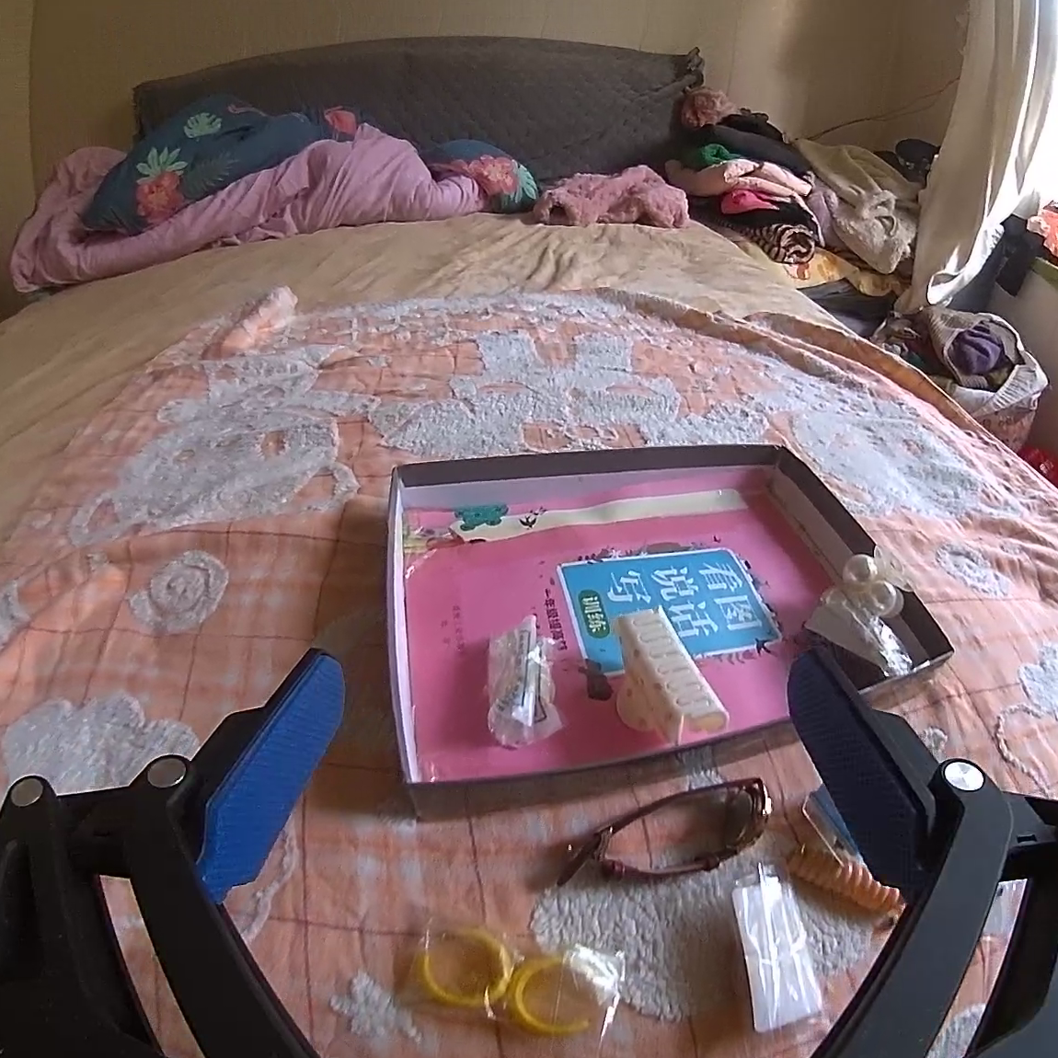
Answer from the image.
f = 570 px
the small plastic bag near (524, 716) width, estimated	3.1 cm
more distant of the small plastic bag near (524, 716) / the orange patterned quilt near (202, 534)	the orange patterned quilt
